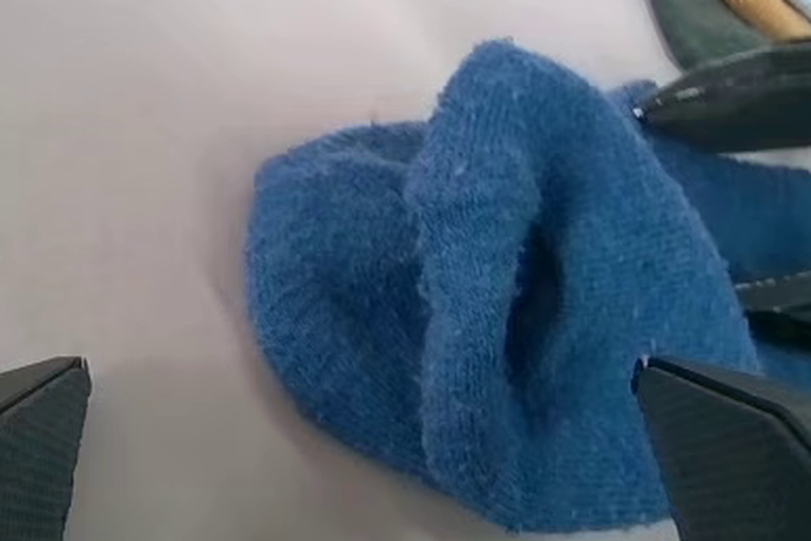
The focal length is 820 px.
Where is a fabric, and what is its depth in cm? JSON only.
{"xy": [466, 277], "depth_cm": 11.0}
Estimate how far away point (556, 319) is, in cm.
12.2
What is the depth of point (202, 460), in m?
0.12
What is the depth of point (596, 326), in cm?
12.1
